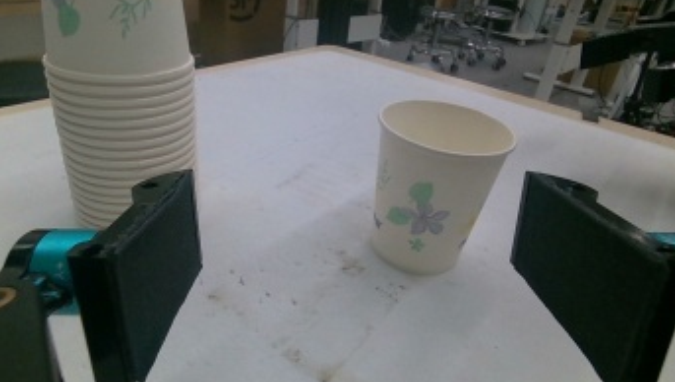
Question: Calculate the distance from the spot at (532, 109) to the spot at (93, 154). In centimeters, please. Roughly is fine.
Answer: Roughly 50 centimeters

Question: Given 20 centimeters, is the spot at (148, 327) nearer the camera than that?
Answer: Yes

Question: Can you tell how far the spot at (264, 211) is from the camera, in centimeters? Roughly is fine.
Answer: Roughly 28 centimeters

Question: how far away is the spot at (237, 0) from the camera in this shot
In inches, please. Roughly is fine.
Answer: Roughly 95 inches

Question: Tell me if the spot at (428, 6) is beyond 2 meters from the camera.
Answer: Yes

